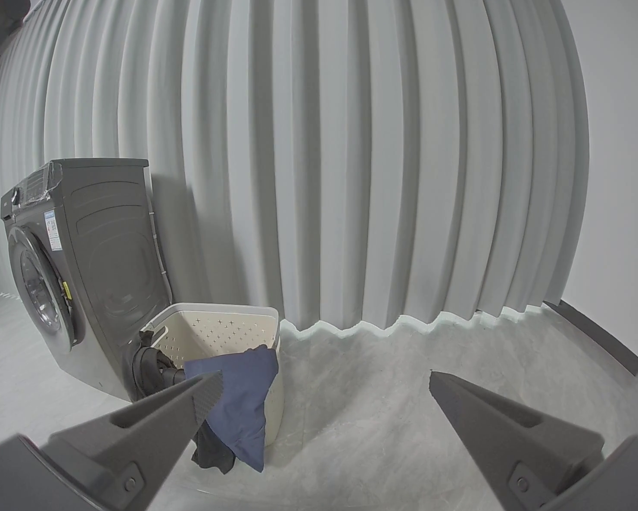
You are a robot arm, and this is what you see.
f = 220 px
estimated depth of the basket seen at (209, 335) (cm):
67
point (456, 117) camera distance (cm):
72
the blue garment seen at (238, 399) distance from lens (cm):
36
point (255, 325) camera range (cm):
64
measured distance the blue garment seen at (238, 399) to the basket seen at (209, 335) (cm):
38
